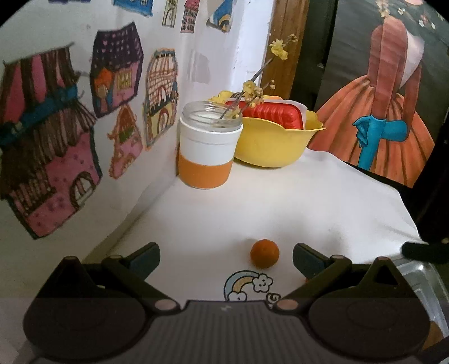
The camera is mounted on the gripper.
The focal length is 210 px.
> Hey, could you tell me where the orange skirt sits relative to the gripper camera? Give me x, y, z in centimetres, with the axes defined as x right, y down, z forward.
(71.1, -13.9, 63.2)
